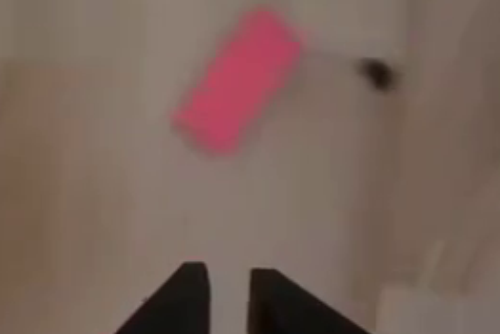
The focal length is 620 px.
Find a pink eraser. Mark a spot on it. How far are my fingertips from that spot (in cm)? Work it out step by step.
Where the fingertips would meet: pixel (238, 300), depth ≈ 11.0 cm
Pink eraser: pixel (237, 77), depth ≈ 20.9 cm
Forward = object depth − fingertip depth = 20.9 − 11.0 = 9.9 cm
Right of the fingertips ≈ 0.9 cm
Down from the fingertips ≈ -5.8 cm
Straight-line distance = √(forward² + right² + down²) = √(9.9² + 0.9² + (-5.8)²) = 11.5 cm
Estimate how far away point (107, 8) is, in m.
0.199
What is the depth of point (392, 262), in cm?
22.5
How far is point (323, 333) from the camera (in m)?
0.078
